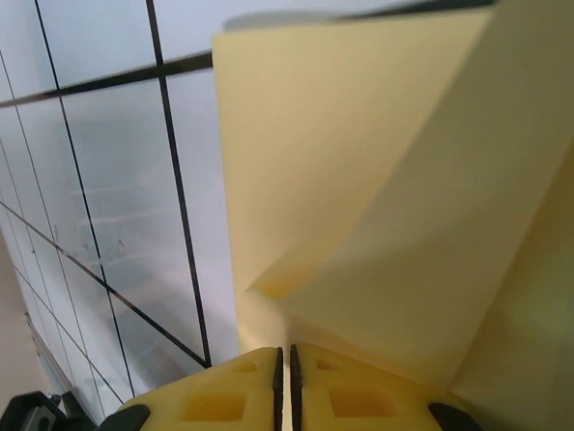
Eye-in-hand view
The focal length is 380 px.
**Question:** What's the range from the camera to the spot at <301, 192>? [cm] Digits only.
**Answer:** 7.9

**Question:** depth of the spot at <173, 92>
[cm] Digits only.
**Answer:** 10.4

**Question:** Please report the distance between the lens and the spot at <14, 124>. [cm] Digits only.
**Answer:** 26.3

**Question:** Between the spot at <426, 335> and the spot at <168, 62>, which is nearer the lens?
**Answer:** spot at <426, 335>

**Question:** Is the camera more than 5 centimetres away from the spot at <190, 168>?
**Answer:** yes

